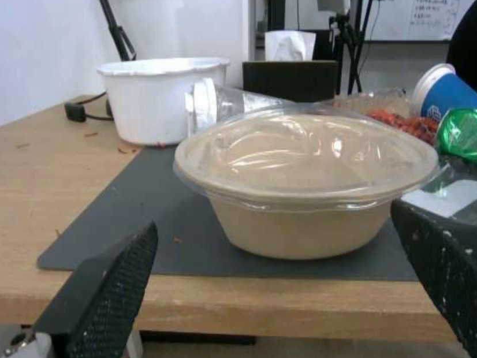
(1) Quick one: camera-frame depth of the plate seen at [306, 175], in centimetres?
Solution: 26.2
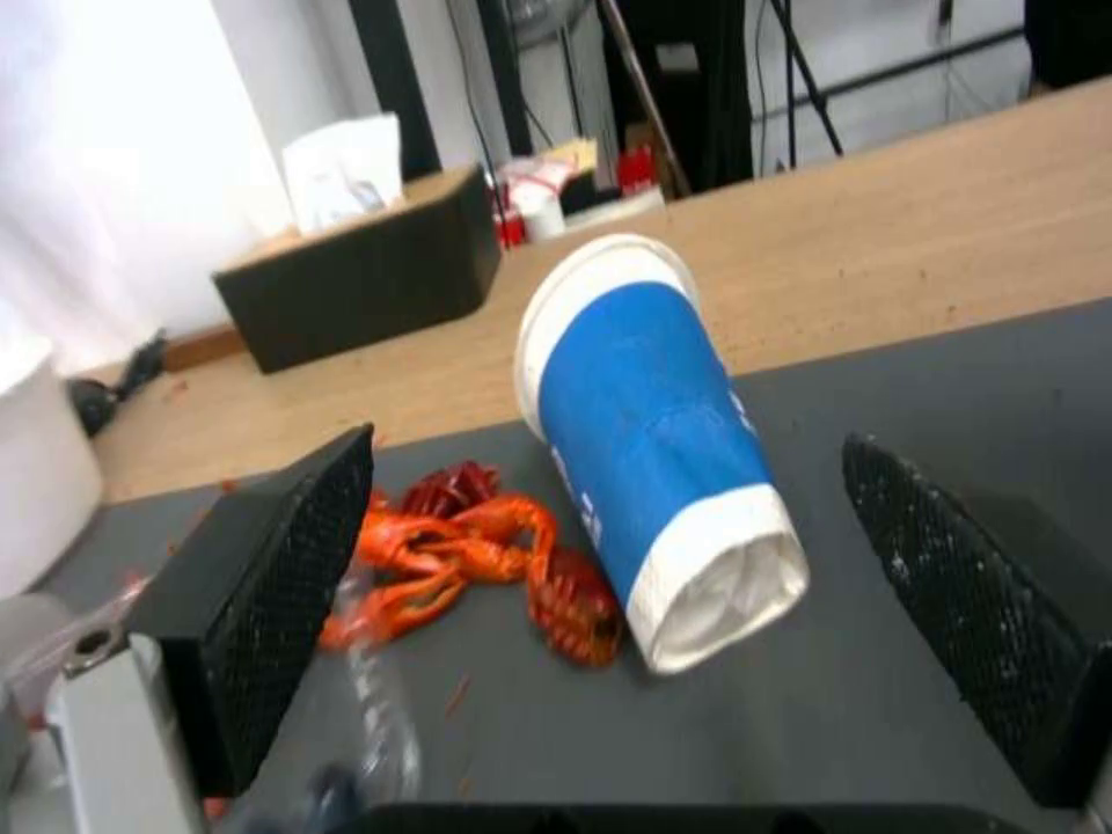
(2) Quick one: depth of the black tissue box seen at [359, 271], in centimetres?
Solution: 46.8
